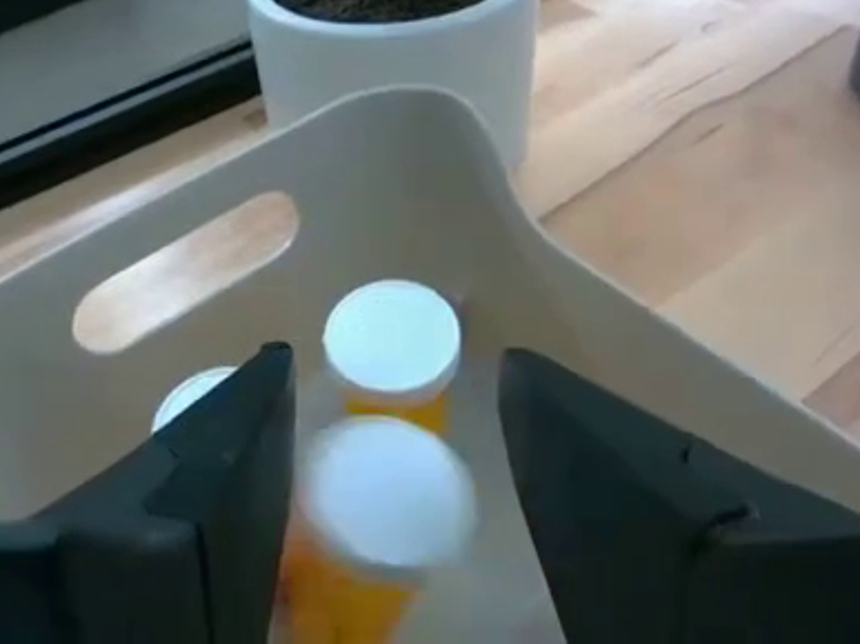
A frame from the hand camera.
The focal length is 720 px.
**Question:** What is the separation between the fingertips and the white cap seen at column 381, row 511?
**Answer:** 0.022 m

